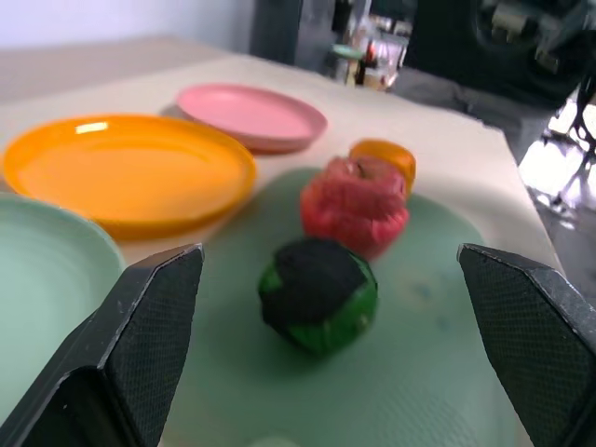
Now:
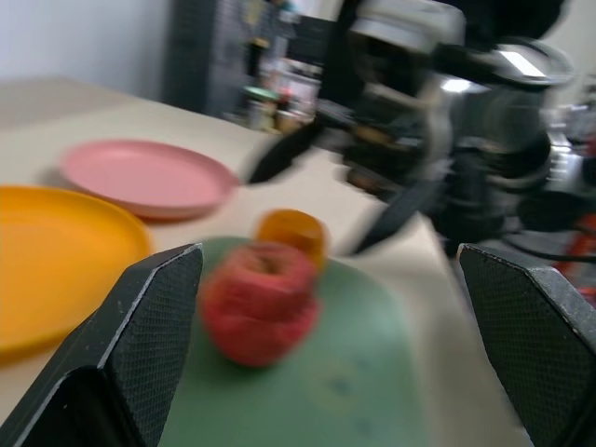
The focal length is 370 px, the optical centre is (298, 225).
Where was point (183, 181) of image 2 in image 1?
[279, 121]
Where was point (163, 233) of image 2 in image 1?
[266, 162]
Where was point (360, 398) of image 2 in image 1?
[441, 299]
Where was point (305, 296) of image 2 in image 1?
[396, 201]
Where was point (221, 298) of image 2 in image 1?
[321, 196]
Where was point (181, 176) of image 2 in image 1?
[276, 117]
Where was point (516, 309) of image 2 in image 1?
on the gripper
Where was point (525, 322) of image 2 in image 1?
on the gripper
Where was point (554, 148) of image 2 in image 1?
out of view
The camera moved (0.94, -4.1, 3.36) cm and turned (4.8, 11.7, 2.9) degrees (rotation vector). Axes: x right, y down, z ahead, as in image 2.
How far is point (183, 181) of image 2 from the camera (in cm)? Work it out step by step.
Same point in image 1: (279, 121)
Lens distortion: small
Corrected for the turn = (279, 121) rotated by (-4.8, -11.7, -2.9) degrees = (198, 154)
Disparity in y = 154 - 181 = -27 px
Pixels from centre = 154 - 225 = -71 px
Depth = (focal length × move down - pixels from centre × move ahead) / disparity = (370 × (-4.1) - (-71) × 3.36) / (-27) = (-1517 - (-238.56)) / (-27) = -1278.44 / (-27) = 47.3 cm
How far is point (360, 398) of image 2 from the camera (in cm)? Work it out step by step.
Same point in image 1: (441, 299)
Lens distortion: small
Corrected for the turn = (441, 299) rotated by (-4.8, -11.7, -2.9) degrees = (365, 322)
Disparity in y = 322 - 398 = -76 px
Pixels from centre = 322 - 225 = 97 px
Depth = (focal length × move down - pixels from centre × move ahead) / disparity = (370 × (-4.1) - 97 × 3.36) / (-76) = (-1517 - 325.92) / (-76) = -1842.92 / (-76) = 24.2 cm
